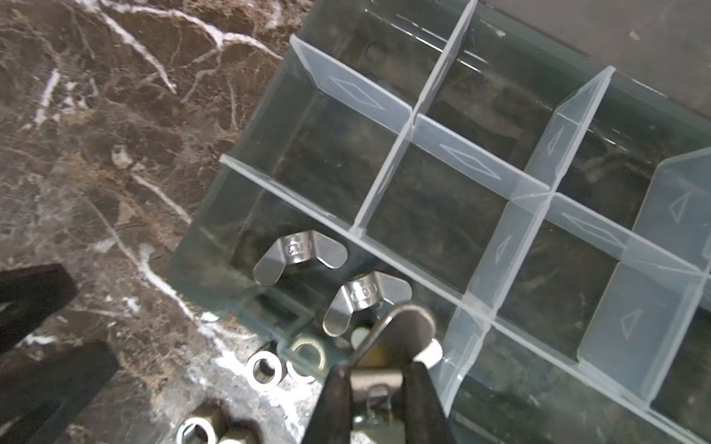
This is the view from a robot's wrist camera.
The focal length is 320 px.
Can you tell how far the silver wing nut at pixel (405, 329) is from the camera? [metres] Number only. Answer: 0.090
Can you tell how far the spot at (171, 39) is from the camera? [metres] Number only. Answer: 0.230
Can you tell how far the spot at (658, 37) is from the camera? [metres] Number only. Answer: 0.188
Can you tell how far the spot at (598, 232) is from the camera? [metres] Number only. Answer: 0.159
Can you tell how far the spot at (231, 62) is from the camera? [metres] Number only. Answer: 0.224
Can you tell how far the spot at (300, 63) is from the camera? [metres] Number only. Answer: 0.179
